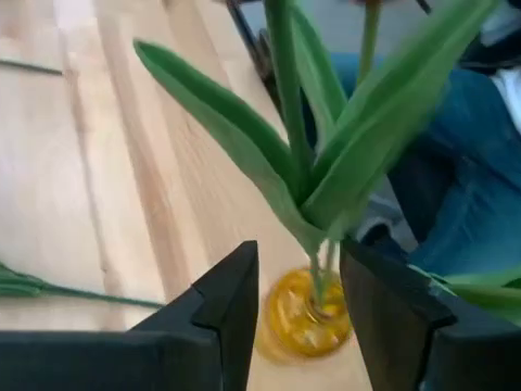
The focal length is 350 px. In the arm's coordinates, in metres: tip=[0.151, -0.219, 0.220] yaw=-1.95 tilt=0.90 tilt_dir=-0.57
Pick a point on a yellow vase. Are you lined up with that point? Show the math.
Yellow vase: pixel (302, 315)
Going straight down, the gripper lands at: (215, 352)
Error right in the picture ~ 0.046 m
Error up in the picture ~ 0.013 m
Picture right, in the arm's axes = (cos(yaw), sin(yaw)) = (cos(-1.95), sin(-1.95)) = (-0.370, -0.929)
Picture up, in the arm's axes = (-sin(yaw), cos(yaw)) = (0.929, -0.370)
Move = error right * picture right + error up * picture up = 0.046 * (-0.370, -0.929) + 0.013 * (0.929, -0.370) = (-0.005, -0.048) m
New position = tip + move = (0.151, -0.219) + (-0.005, -0.048) = (0.146, -0.267) m
Distance to move = sqrt((-0.005)**2 + (-0.048)**2) = 0.048 m
Lined up (within 0.02 m)? 0.048 >= 0.02, so no
